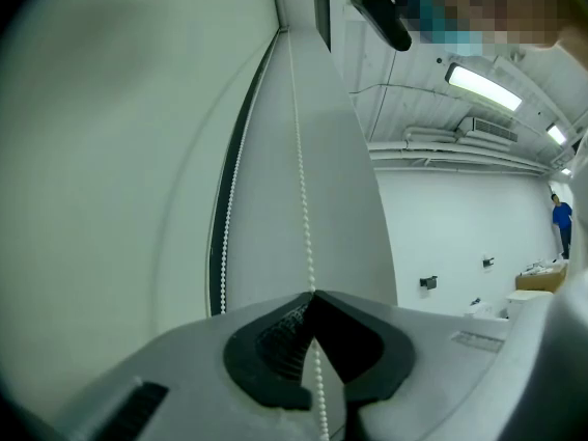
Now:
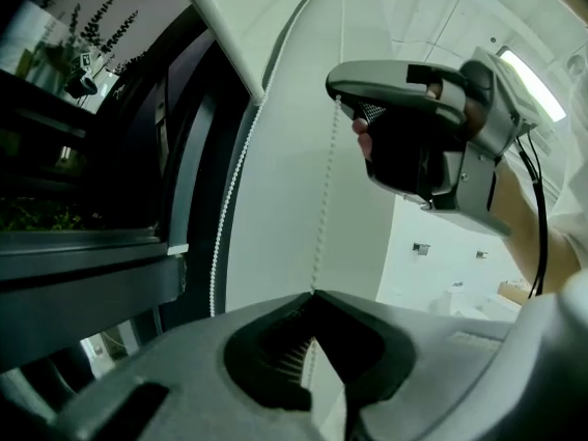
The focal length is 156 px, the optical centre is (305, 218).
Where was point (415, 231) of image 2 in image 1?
[417, 268]
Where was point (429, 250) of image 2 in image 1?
[437, 281]
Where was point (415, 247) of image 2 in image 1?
[422, 283]
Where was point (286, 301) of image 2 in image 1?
on the gripper
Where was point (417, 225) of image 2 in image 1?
[417, 261]
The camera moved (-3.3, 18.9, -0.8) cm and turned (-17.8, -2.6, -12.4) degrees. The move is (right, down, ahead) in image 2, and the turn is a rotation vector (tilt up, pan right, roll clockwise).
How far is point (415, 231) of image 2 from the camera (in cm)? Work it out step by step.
Same point in image 1: (417, 268)
Lens distortion: too large to triangulate
Depth by eye ≈ 156.7 cm
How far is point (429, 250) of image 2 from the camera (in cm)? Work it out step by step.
Same point in image 1: (437, 281)
Lens distortion: too large to triangulate
Depth by eye ≈ 153.7 cm
